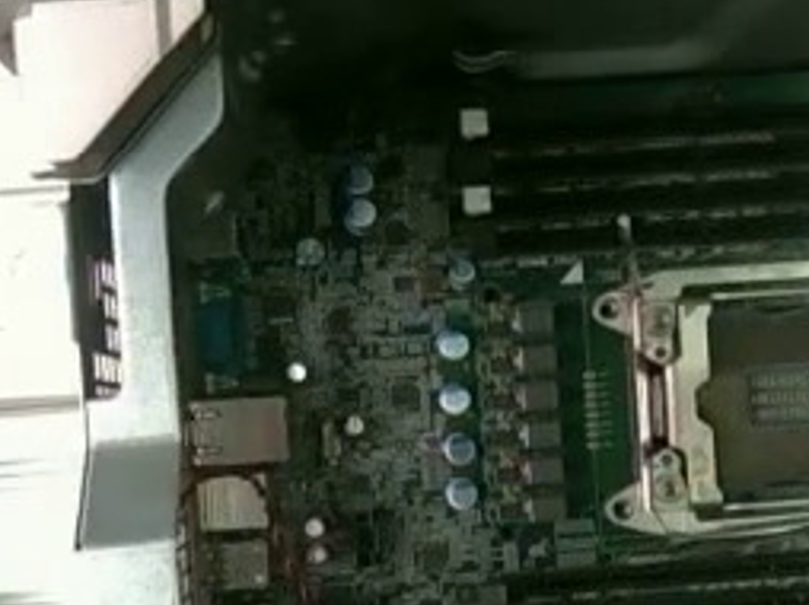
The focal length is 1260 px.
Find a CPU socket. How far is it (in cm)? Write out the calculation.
Pixel: (788, 380)
Edges: (771, 265), (788, 529)
Size in the image = sqrt((788 - 771)**2 + (529 - 265)**2) = 265 px
True size ~ 7.4 cm
Distance = focal length * true size / size in the image = 1260 * 7.4 / 265 = 35.2 cm
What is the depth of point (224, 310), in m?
0.343
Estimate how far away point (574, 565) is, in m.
0.352
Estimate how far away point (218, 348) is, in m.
0.341
